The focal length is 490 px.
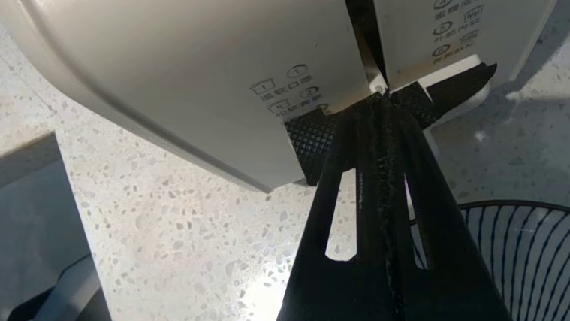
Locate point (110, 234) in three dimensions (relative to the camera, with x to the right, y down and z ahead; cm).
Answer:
(-8.6, 3.7, 25.2)

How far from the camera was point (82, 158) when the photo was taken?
0.26m

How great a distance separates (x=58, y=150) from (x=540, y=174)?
0.838ft

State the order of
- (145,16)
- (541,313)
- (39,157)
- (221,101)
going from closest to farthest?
(145,16) → (221,101) → (541,313) → (39,157)

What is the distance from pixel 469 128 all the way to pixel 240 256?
124 mm

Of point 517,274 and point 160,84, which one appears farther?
point 517,274

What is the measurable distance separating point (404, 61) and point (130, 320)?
0.20 meters

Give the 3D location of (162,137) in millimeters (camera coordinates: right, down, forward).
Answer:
(-27, -5, 111)

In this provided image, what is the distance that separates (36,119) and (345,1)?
24.0cm

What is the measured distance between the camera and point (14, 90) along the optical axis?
280 mm

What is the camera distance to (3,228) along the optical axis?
1216 millimetres

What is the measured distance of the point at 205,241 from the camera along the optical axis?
9.47 inches

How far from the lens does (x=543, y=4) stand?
4.38 inches

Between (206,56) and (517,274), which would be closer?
(206,56)

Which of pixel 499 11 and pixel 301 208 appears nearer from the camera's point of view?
pixel 499 11

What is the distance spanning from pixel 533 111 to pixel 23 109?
0.27m

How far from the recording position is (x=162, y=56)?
0.09 meters

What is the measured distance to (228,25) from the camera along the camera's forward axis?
81mm

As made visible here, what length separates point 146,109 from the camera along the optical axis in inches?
3.79

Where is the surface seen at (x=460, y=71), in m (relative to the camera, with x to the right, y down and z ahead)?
(0.045, -0.023, 0.121)

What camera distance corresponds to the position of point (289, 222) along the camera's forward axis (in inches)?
9.17

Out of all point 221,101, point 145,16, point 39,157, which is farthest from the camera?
point 39,157
